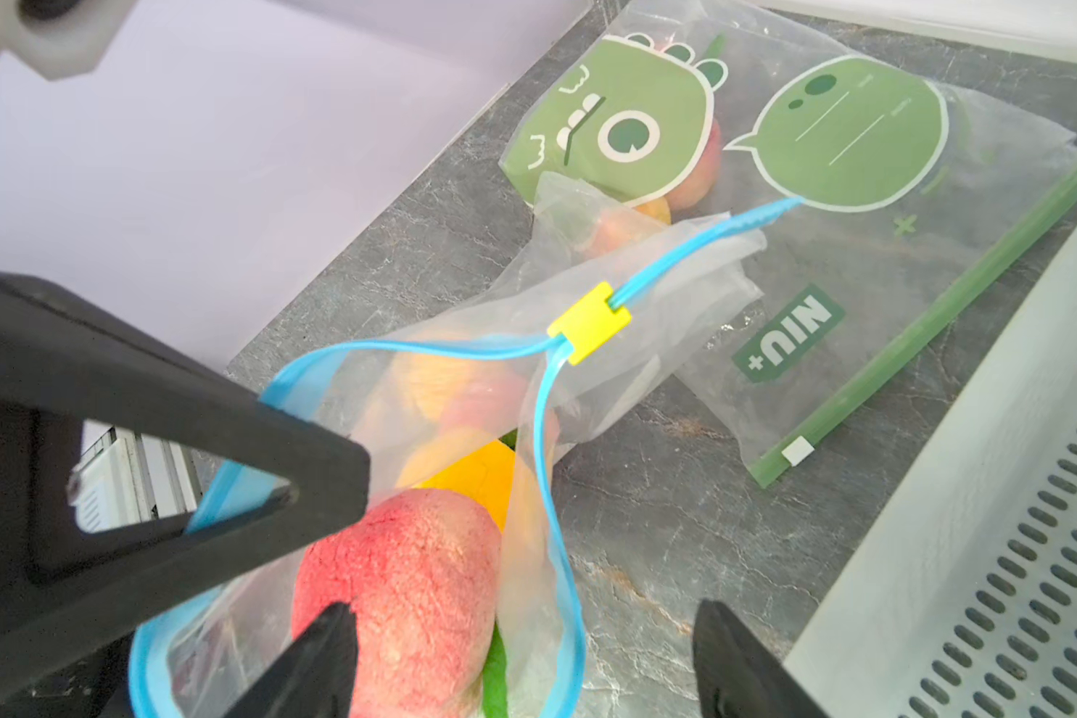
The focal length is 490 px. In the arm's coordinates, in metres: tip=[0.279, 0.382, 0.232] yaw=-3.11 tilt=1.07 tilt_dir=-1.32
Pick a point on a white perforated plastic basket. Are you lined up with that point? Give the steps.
White perforated plastic basket: pixel (1002, 651)
Where the gripper would land if it went straight down: (668, 669)
Offset right in the image ≈ 0.150 m
Offset up in the image ≈ 0.006 m
Image right, in the arm's axes = (cos(yaw), sin(yaw)) = (cos(-3.11), sin(-3.11)) = (-1.000, -0.032)
Image up, in the arm's axes = (-sin(yaw), cos(yaw)) = (0.032, -1.000)
Move = offset right × image right + offset up × image up = 0.150 × (-1.000, -0.032) + 0.006 × (0.032, -1.000) = (-0.150, -0.011) m
New position = tip + move = (0.279, 0.382) + (-0.150, -0.011) = (0.129, 0.371) m
Length of the move = √((-0.150)² + (-0.011)²) = 0.150 m
Lined up (within 0.02 m)? 0.150 ≥ 0.02, so no
